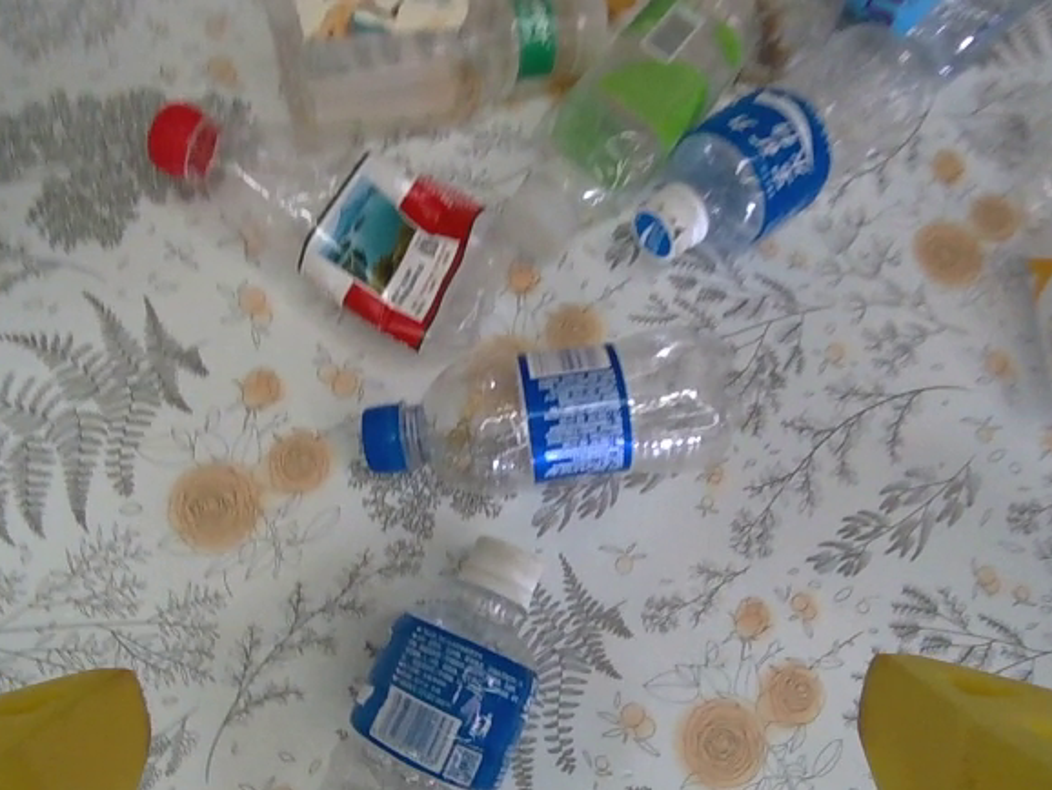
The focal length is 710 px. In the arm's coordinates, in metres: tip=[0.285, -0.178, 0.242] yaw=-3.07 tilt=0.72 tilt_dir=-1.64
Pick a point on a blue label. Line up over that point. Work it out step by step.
Blue label: at (448, 701)
Going straight down, the gripper lands at: (442, 655)
Offset right in the picture: about 0.002 m
Offset up in the picture: about -0.015 m
Picture right, in the arm's axes = (cos(yaw), sin(yaw)) = (cos(-3.07), sin(-3.07)) = (-0.997, -0.072)
Picture up, in the arm's axes = (-sin(yaw), cos(yaw)) = (0.072, -0.997)
Move = offset right * picture right + offset up * picture up = 0.002 * (-0.997, -0.072) + (-0.015) * (0.072, -0.997) = (-0.003, 0.015) m
Goal = tip + move = (0.285, -0.178) + (-0.003, 0.015) = (0.282, -0.163) m
Distance to move = sqrt((-0.003)^2 + 0.015^2) = 0.015 m
Already lined up (within 0.02 m)? 0.015 < 0.02, so yes
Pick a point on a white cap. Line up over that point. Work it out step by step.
White cap: at (497, 565)
Going straight down, the gripper lands at: (442, 655)
Offset right in the picture: about 0.024 m
Offset up in the picture: about 0.034 m
Picture right, in the arm's axes = (cos(yaw), sin(yaw)) = (cos(-3.07), sin(-3.07)) = (-0.997, -0.072)
Picture up, in the arm's axes = (-sin(yaw), cos(yaw)) = (0.072, -0.997)
Move = offset right * picture right + offset up * picture up = 0.024 * (-0.997, -0.072) + 0.034 * (0.072, -0.997) = (-0.021, -0.036) m
Goal = tip + move = (0.285, -0.178) + (-0.021, -0.036) = (0.264, -0.214) m
Distance to move = sqrt((-0.021)^2 + (-0.036)^2) = 0.042 m
Already lined up (within 0.02 m)? 0.042 >= 0.02, so no
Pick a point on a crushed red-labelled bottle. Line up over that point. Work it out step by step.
Crushed red-labelled bottle: at (408, 253)
Going straight down, the gripper lands at: (442, 655)
Offset right in the picture: about -0.015 m
Offset up in the picture: about 0.173 m
Picture right, in the arm's axes = (cos(yaw), sin(yaw)) = (cos(-3.07), sin(-3.07)) = (-0.997, -0.072)
Picture up, in the arm's axes = (-sin(yaw), cos(yaw)) = (0.072, -0.997)
Move = offset right * picture right + offset up * picture up = -0.015 * (-0.997, -0.072) + 0.173 * (0.072, -0.997) = (0.027, -0.171) m
Goal = tip + move = (0.285, -0.178) + (0.027, -0.171) = (0.312, -0.349) m
Distance to move = sqrt(0.027^2 + (-0.171)^2) = 0.173 m
Already lined up (within 0.02 m)? 0.173 >= 0.02, so no
